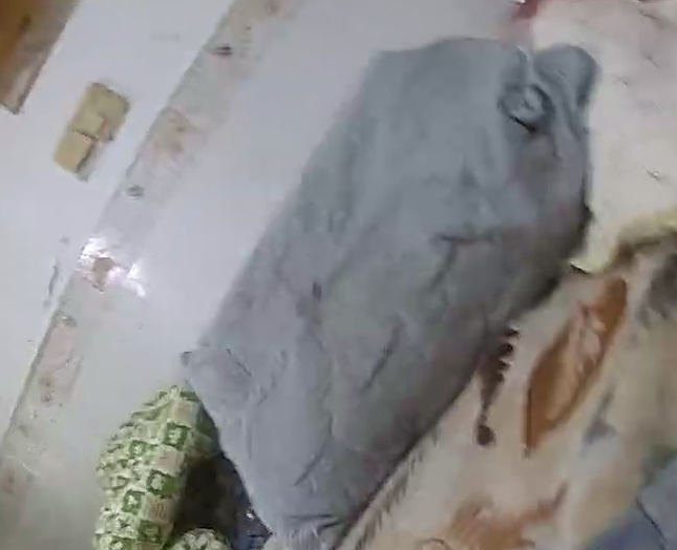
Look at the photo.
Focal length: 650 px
The camera sees the point at <457, 242> at a depth of 62.6 centimetres.
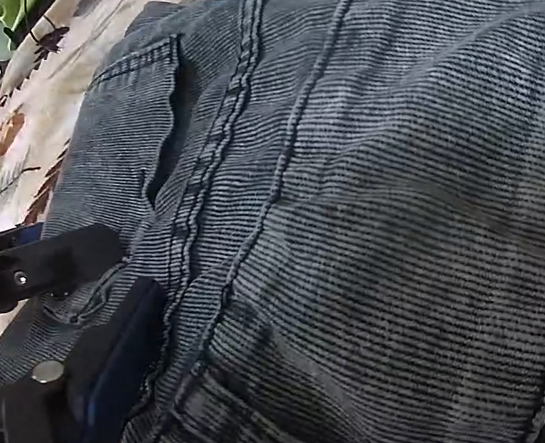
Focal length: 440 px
The camera sees the point at <476, 245> at a depth of 7.8 centimetres.
